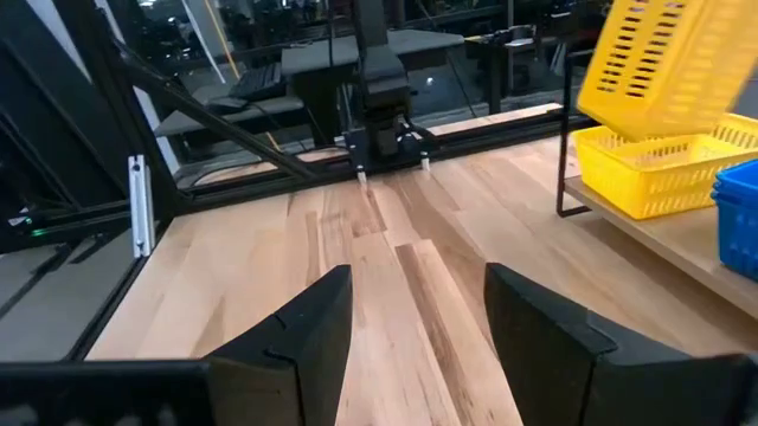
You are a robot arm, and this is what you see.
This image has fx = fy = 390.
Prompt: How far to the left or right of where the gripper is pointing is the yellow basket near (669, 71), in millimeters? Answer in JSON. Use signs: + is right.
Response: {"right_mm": 228}

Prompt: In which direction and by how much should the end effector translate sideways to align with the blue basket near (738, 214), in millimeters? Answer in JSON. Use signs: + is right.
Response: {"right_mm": 230}

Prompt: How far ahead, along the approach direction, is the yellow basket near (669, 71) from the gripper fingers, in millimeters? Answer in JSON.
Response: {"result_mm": 247}

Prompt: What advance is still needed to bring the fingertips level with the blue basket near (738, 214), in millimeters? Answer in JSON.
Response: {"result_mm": 148}

